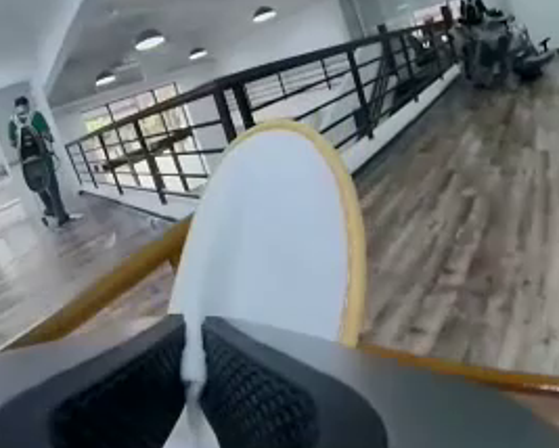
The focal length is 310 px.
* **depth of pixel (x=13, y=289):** 2.09 m
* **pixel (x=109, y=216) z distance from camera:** 3.28 m
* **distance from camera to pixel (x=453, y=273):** 1.30 m
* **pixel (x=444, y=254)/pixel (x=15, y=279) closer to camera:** pixel (x=444, y=254)
